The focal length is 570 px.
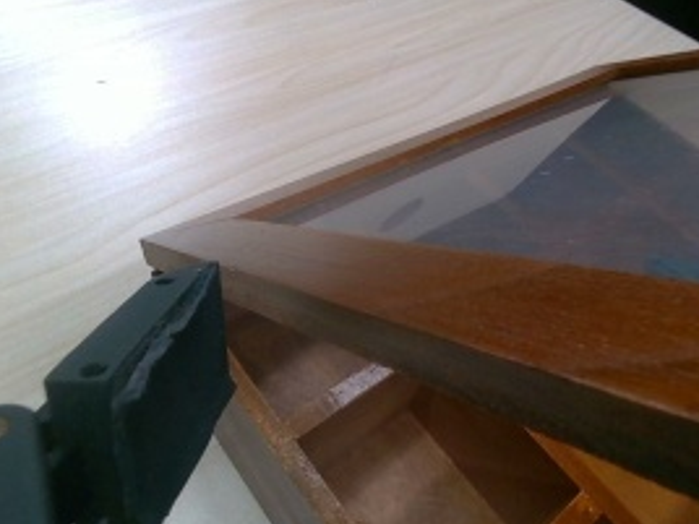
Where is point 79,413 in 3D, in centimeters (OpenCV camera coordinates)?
(-3.1, 1.8, 6.7)

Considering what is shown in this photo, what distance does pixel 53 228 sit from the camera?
0.246 metres

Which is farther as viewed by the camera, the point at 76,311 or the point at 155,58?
the point at 155,58

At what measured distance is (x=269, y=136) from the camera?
308mm

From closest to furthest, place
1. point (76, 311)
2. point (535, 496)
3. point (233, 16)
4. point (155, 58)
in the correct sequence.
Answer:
point (535, 496) → point (76, 311) → point (155, 58) → point (233, 16)

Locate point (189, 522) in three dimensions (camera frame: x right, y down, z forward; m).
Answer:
(-0.051, 0.083, 0.182)

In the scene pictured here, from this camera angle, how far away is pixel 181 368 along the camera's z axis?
0.265ft

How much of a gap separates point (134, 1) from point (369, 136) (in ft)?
0.612

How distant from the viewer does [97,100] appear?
0.997 ft

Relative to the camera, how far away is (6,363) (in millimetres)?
205

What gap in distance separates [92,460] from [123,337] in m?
0.016

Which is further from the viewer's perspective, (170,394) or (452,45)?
(452,45)

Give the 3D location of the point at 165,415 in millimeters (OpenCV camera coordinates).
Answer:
(-24, 20, 76)

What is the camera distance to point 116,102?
0.999 ft

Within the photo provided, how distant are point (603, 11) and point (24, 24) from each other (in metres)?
0.462

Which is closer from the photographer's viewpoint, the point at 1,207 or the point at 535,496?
the point at 535,496

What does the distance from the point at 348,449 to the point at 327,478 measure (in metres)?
0.012

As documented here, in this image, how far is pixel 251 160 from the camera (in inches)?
11.57

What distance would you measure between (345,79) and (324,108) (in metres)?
0.036

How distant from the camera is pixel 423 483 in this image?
0.655 ft

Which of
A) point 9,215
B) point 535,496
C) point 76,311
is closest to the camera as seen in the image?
point 535,496

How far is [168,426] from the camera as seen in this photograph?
0.252 feet

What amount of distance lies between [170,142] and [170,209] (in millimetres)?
48
